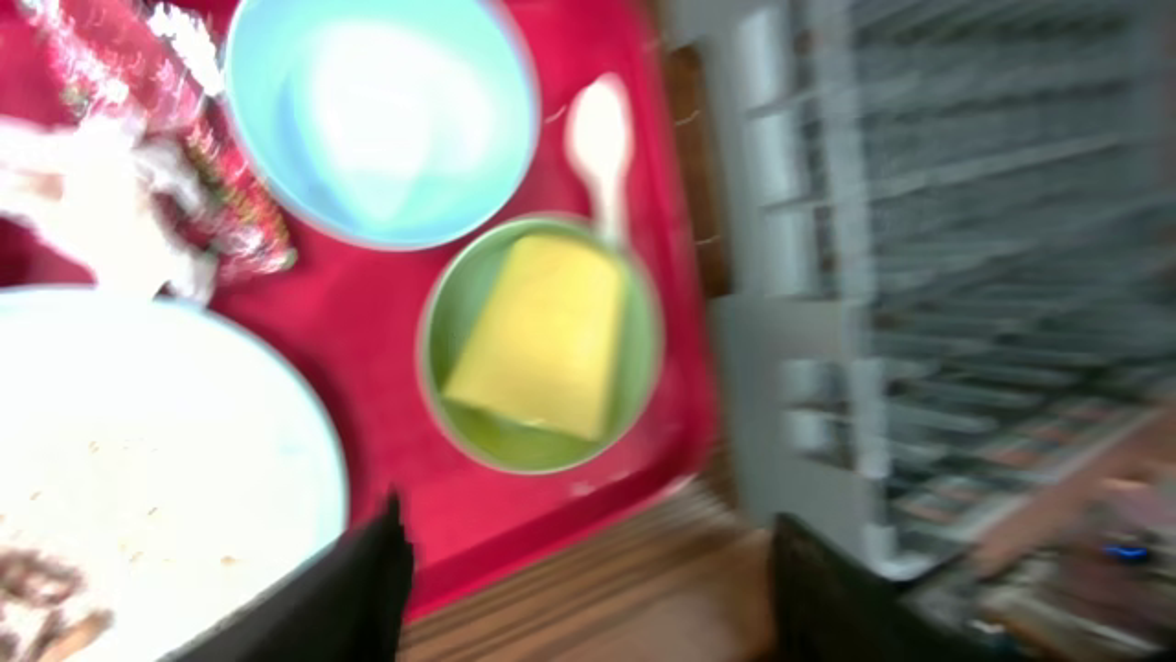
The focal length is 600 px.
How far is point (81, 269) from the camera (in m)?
0.23
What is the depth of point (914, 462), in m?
0.42
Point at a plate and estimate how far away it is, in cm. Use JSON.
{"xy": [173, 458], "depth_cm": 24.4}
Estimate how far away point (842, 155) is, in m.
0.28
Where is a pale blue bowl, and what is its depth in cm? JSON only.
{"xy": [443, 148], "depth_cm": 28.4}
